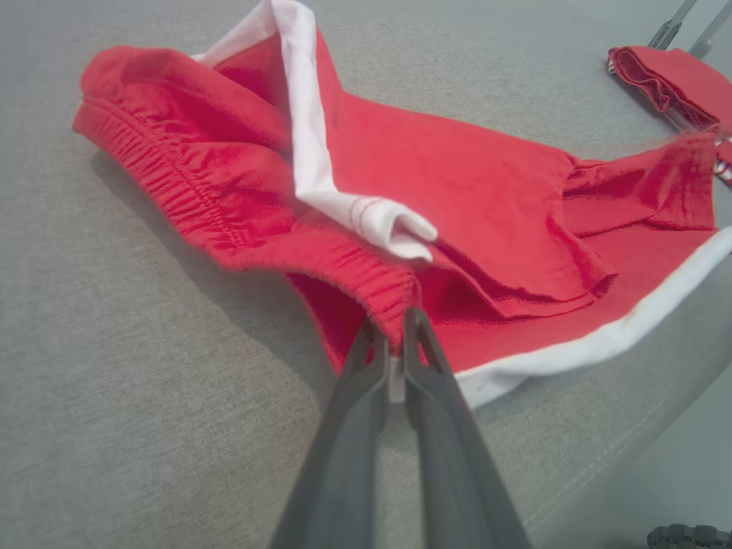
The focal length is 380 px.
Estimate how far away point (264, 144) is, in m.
0.167
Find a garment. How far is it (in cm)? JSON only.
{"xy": [543, 242], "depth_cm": 20.6}
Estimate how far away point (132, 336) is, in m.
0.144
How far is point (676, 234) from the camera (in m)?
0.250
